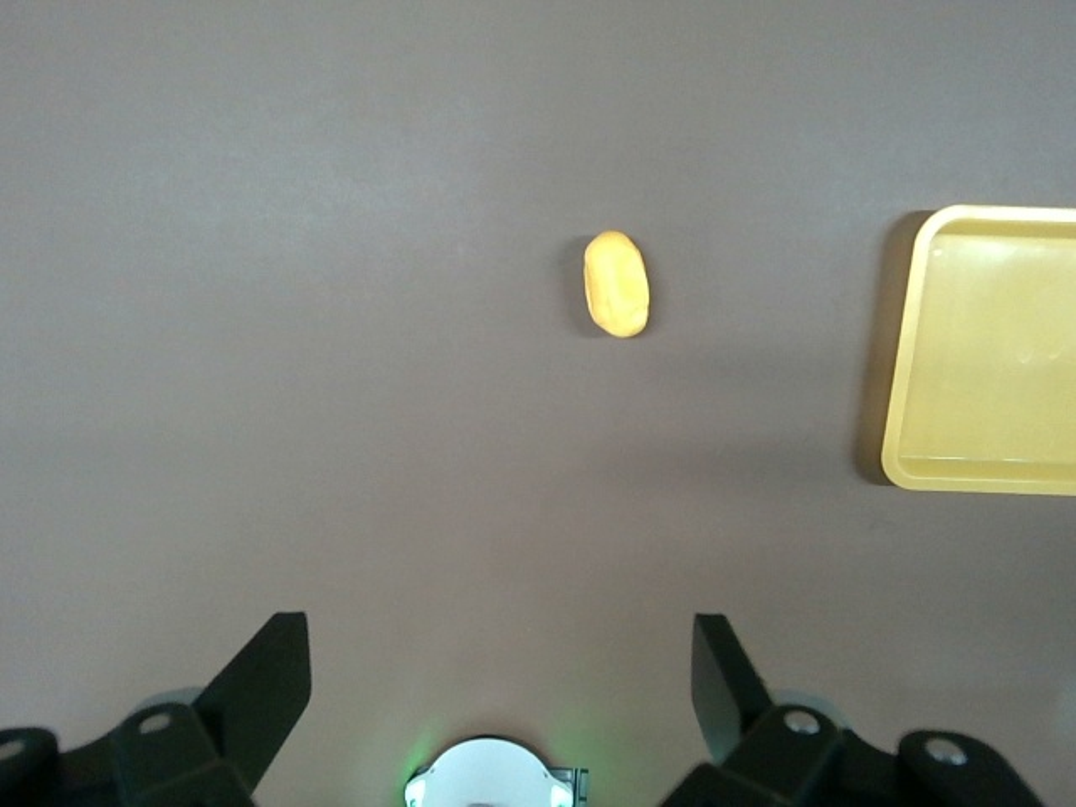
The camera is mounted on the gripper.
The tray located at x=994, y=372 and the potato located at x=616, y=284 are 376 millimeters apart.
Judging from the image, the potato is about 91 millimeters long.
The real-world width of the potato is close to 55 millimeters.
